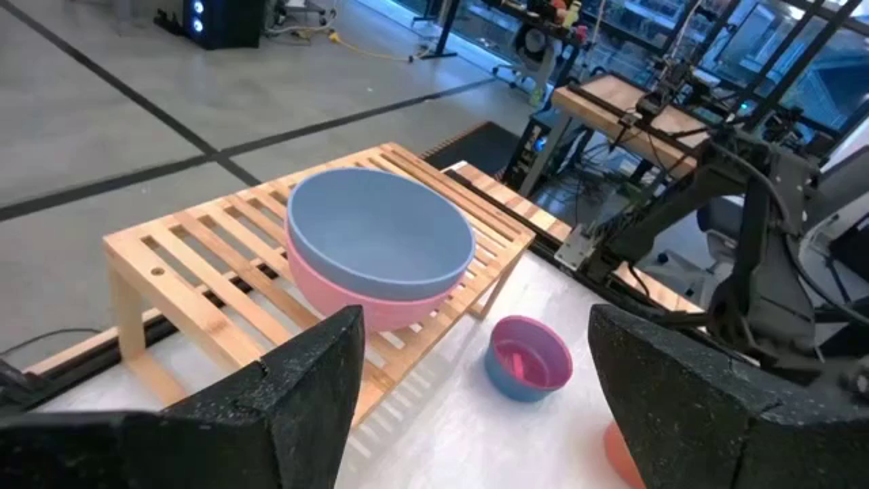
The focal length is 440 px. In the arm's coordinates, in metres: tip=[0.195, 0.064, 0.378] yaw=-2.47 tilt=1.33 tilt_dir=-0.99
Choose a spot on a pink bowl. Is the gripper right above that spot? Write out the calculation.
Pink bowl: at (394, 306)
Going straight down, the gripper lands: below the image
Error right in the image ≈ 0.009 m
Error up in the image ≈ 0.166 m
Image right, in the arm's axes = (cos(yaw), sin(yaw)) = (cos(-2.47), sin(-2.47)) = (-0.783, -0.622)
Image up, in the arm's axes = (-sin(yaw), cos(yaw)) = (0.622, -0.783)
Move = error right × image right + error up × image up = 0.009 × (-0.783, -0.622) + 0.166 × (0.622, -0.783) = (0.096, -0.136) m
New position = tip + move = (0.195, 0.064) + (0.096, -0.136) = (0.291, -0.072) m
Distance to move = √(0.096² + (-0.136)²) = 0.166 m
Lined up (within 0.02 m)? 0.166 ≥ 0.02, so no
